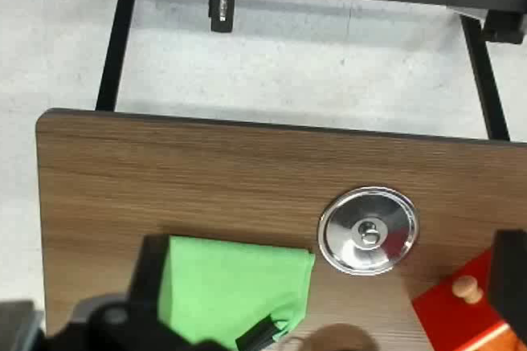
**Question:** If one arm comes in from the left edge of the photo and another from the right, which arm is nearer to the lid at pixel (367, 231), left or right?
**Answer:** Right.

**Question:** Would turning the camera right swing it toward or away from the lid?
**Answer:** Toward.

